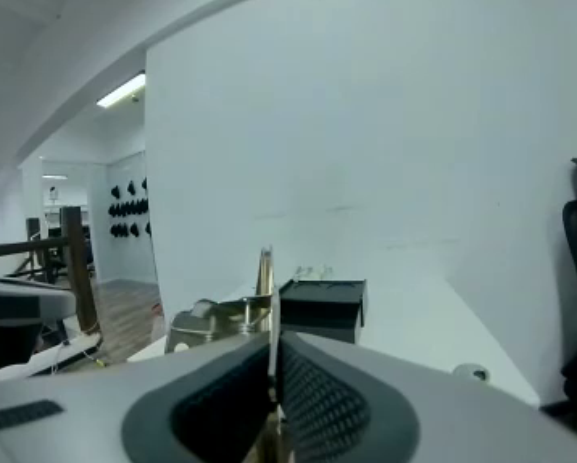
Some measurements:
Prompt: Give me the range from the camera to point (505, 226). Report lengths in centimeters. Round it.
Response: 71 cm.

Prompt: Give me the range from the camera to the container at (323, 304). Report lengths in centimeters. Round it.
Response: 62 cm.

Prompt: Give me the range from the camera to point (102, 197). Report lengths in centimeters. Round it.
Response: 430 cm.

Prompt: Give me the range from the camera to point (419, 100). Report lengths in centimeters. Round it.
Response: 76 cm.

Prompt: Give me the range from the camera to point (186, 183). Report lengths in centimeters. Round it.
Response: 114 cm.

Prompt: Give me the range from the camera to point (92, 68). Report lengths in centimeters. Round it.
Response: 130 cm.

